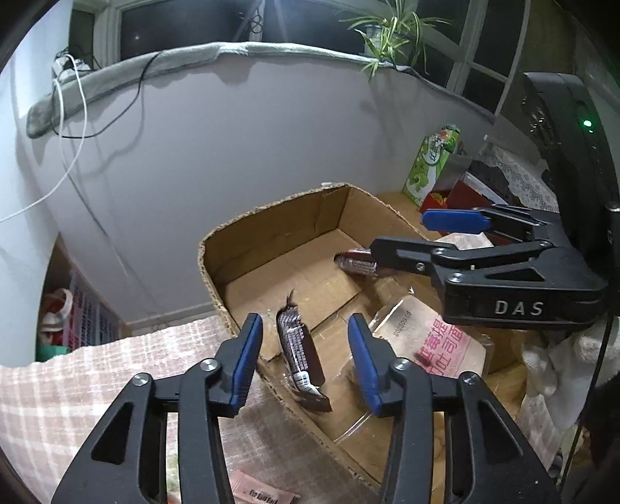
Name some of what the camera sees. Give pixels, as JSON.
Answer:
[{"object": "plaid cloth", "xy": [78, 372]}]

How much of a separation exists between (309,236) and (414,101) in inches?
22.92

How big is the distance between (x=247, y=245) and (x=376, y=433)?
0.580 ft

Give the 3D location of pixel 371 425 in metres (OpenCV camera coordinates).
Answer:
(0.047, 0.120, 0.135)

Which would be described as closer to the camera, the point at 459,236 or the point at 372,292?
the point at 372,292

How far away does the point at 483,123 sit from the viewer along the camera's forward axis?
0.670 m

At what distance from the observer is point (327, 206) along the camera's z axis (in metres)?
0.226

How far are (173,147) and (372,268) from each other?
43.1 cm

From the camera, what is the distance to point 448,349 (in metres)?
0.140

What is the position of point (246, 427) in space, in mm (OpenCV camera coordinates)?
(-41, 117, 130)

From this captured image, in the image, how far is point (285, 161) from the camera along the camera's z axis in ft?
1.716

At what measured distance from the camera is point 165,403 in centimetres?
6.1

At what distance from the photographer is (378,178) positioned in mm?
705

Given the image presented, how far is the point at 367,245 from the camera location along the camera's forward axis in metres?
0.240

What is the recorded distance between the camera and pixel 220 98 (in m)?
0.350

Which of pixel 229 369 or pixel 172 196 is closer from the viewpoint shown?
pixel 229 369

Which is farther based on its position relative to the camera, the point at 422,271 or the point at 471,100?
the point at 471,100

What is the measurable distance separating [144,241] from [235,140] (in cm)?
33.5
